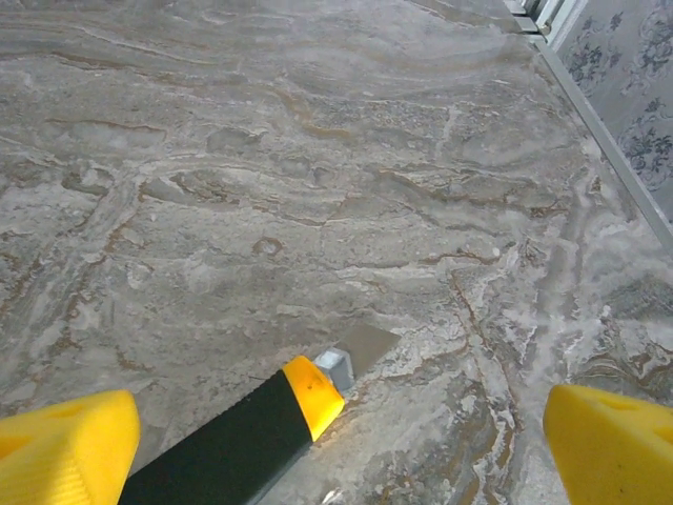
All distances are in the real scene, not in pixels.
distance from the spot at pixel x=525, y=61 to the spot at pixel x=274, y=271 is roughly 274 mm
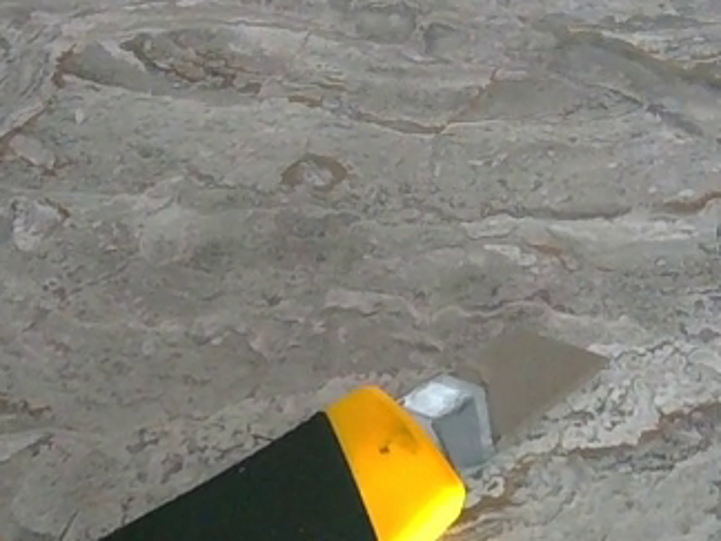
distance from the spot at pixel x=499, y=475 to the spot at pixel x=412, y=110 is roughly 96 mm
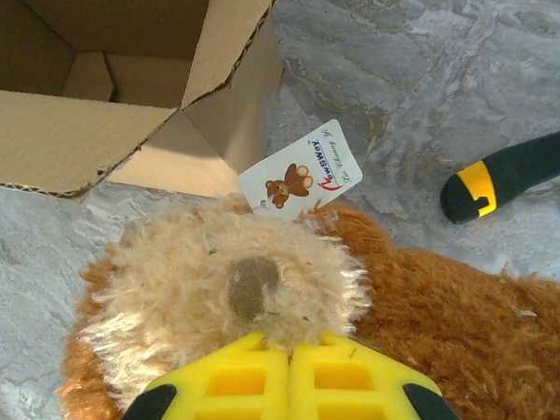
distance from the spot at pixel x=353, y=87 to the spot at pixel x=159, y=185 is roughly 197 mm
